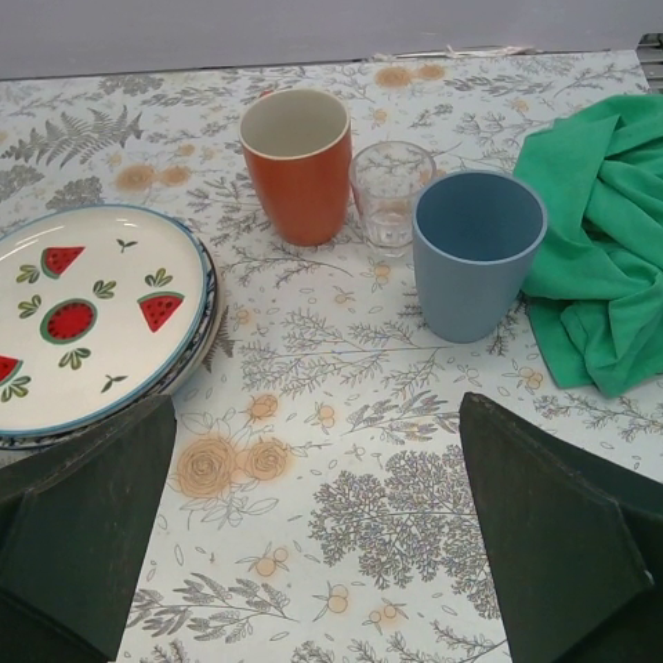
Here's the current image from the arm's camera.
Q: If something struck the light-blue cup on its left as seen in the photo, would the light-blue cup move toward the middle or the edge of the frame?
A: the edge
Q: If you were moving the floral plate at (66,318) instead, would you move it left or right, as the camera sees it, to put it dead centre?
A: right
Q: Sweeping across the picture rightward, which of the light-blue cup or the orange mug gets touched last?
A: the light-blue cup
